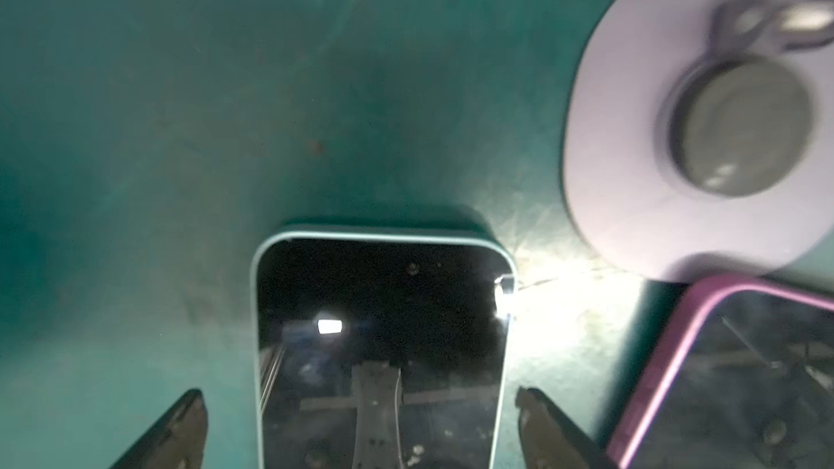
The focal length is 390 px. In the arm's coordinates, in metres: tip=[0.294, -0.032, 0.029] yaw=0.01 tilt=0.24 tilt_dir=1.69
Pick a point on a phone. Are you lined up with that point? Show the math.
Phone: at (380, 370)
Where the gripper would land: (358, 358)
Gap right in the image ≈ 0.007 m
Gap up in the image ≈ -0.003 m
Image right, in the arm's axes = (cos(yaw), sin(yaw)) = (cos(0.01), sin(0.01)) = (1.000, 0.010)
Image up, in the arm's axes = (-sin(yaw), cos(yaw)) = (-0.010, 1.000)
Move = gap right × image right + gap up × image up = 0.007 × (1.000, 0.010) + (-0.003) × (-0.010, 1.000) = (0.007, -0.003) m
Target = tip + move = (0.294, -0.032) + (0.007, -0.003) = (0.301, -0.035) m
Length of the move = √(0.007² + (-0.003)²) = 0.008 m
Lined up (within 0.02 m)? 0.008 < 0.02, so yes
